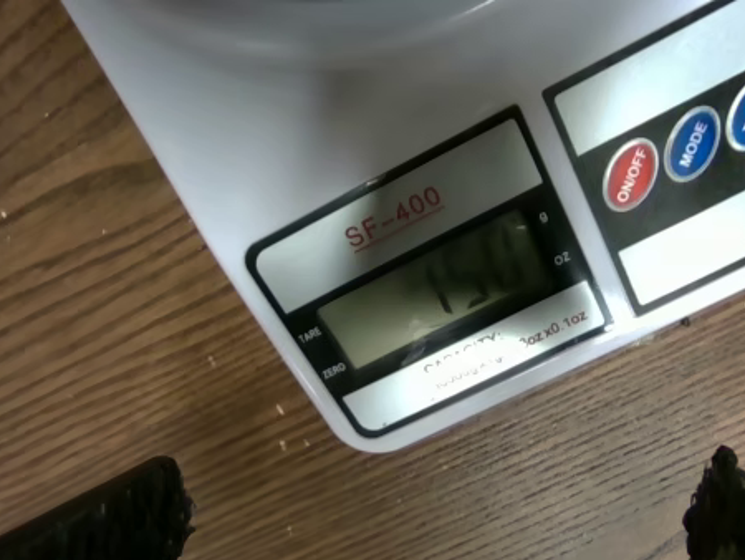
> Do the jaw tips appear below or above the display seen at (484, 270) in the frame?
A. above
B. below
B.
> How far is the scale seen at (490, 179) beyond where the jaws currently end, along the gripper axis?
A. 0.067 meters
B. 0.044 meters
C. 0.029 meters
B.
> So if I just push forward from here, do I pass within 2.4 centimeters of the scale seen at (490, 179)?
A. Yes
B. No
B.
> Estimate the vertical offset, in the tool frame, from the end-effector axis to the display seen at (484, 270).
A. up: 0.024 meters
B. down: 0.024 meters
A.
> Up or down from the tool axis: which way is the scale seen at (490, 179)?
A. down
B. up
B.
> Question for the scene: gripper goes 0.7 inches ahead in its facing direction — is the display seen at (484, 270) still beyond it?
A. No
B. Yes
B.
